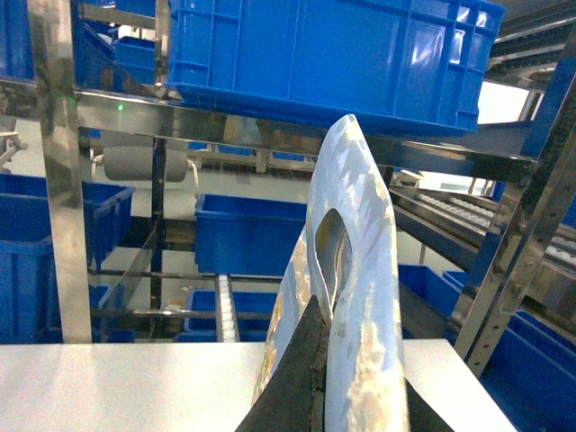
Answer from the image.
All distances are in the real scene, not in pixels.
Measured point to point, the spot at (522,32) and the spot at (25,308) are 1065 millimeters apart.
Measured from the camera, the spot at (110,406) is 442 millimeters away.
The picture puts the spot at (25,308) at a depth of 551 millimeters.
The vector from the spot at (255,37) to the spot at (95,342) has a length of 483 millimeters.
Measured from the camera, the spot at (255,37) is 412 millimeters away.
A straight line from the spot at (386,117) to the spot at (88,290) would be 457 millimeters long.
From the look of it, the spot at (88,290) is 485 millimeters from the camera.
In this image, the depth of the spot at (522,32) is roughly 762 millimeters.
